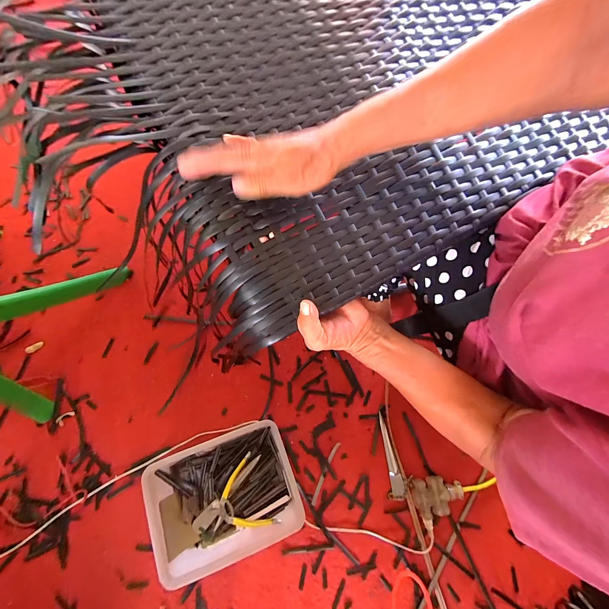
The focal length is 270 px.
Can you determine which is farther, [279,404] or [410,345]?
[279,404]

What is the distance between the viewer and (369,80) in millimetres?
329

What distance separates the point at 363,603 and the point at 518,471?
573mm

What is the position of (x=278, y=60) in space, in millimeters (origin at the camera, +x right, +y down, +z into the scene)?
(-33, -300, 334)

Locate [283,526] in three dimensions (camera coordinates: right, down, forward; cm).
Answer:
(-4.1, 43.0, 52.5)

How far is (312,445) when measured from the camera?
24.36 inches

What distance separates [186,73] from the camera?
324mm

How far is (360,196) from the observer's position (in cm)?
31.7

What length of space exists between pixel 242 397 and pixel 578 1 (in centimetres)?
73.8

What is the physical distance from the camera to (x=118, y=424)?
62.1 centimetres

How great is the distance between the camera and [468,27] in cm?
36.0

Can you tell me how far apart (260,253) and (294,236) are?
1.67 inches

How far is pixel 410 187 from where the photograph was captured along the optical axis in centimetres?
31.9

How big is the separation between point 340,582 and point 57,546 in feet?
1.875

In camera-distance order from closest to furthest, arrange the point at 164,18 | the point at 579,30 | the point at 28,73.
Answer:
the point at 579,30 < the point at 28,73 < the point at 164,18

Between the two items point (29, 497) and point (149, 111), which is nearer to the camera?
point (149, 111)

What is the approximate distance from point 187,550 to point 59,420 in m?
0.398

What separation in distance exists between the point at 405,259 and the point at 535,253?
0.375ft

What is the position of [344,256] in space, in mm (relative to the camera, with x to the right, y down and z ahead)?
(45, -54, 306)

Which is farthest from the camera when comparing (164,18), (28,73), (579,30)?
(164,18)

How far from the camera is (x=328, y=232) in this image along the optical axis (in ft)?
1.008

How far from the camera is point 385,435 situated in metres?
0.639
